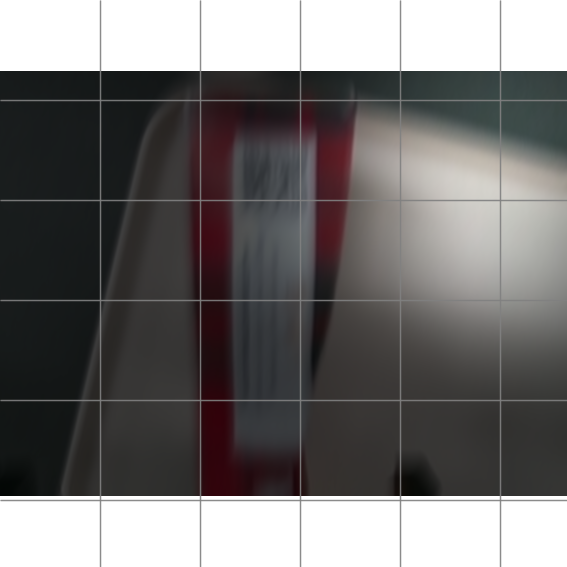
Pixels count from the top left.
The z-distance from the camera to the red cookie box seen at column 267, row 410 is 135 millimeters.
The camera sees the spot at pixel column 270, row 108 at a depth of 129 millimeters.
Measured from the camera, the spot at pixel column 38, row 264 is 242 millimeters away.
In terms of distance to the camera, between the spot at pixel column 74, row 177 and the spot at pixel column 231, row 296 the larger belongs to the spot at pixel column 74, row 177.
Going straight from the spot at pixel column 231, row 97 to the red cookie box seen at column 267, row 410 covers 69 millimeters.
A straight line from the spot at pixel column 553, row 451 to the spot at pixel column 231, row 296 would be 202 millimeters long.
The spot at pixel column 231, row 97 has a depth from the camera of 131 millimeters.
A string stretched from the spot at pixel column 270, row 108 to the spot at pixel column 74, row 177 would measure 137 millimeters.
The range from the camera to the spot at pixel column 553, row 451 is 271 millimeters.
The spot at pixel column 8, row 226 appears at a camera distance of 239 millimeters.
